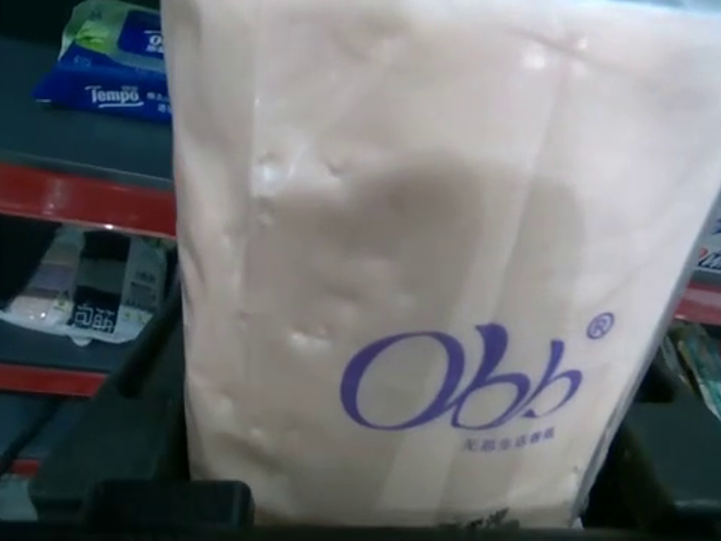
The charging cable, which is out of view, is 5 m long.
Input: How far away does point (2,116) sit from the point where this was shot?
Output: roughly 36.2 centimeters
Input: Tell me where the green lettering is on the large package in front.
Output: The large lettering on the front package is purple, not green, and it is on the lower right part of the package.
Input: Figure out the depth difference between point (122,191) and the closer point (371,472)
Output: roughly 29.1 centimeters
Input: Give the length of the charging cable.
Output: The charging cable is 5 m long.
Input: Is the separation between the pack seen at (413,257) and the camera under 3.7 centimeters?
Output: no
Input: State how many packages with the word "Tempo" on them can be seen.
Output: There is one package with the word "Tempo" on it.
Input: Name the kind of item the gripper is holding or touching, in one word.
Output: Package
